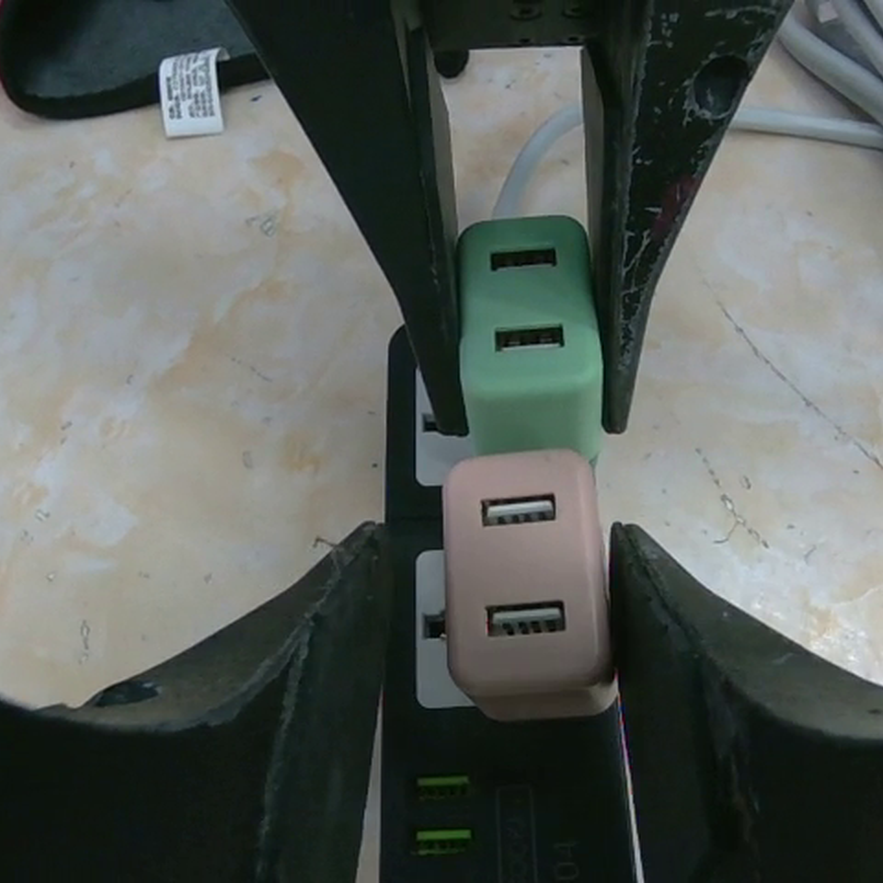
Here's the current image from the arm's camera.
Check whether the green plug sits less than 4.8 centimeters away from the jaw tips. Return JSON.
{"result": true}

